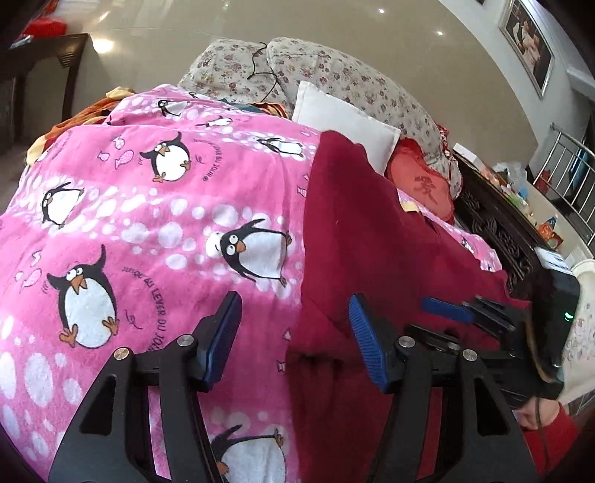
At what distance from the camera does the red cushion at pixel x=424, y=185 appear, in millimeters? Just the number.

780

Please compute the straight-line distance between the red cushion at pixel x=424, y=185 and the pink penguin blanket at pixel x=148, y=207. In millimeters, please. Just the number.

911

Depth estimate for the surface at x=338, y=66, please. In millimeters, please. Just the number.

649

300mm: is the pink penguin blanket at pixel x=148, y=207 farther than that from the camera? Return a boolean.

false

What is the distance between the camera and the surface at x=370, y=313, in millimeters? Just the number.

99

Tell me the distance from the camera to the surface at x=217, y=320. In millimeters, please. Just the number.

91

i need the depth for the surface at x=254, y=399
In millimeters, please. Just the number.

98

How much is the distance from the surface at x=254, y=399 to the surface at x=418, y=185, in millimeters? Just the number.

893

